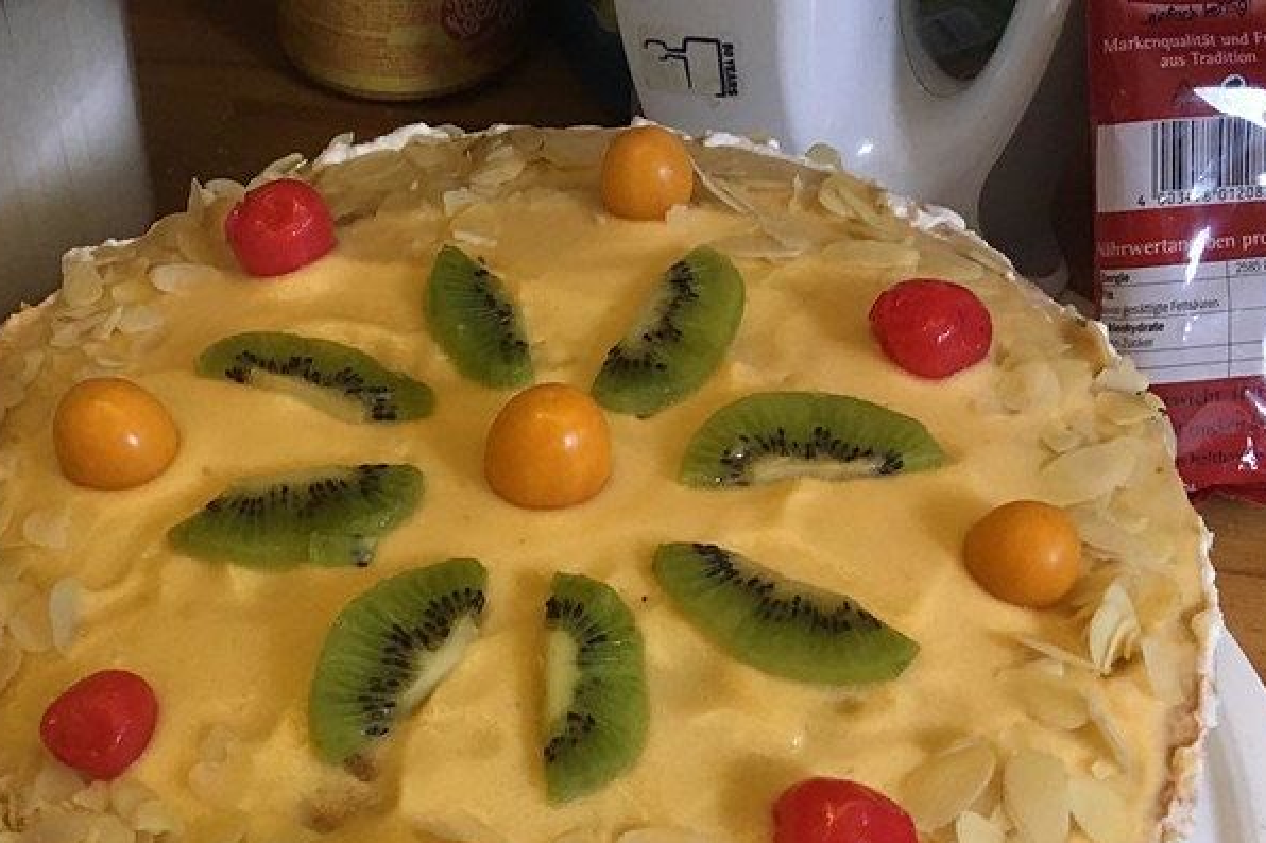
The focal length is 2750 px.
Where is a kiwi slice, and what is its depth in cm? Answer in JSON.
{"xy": [780, 618], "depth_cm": 51.4}
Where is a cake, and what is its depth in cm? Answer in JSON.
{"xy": [542, 712], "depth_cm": 50.8}
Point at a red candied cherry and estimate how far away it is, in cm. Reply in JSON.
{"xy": [842, 841], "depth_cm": 47.6}
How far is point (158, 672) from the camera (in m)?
0.520
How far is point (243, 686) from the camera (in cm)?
51.5
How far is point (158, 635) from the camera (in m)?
0.524
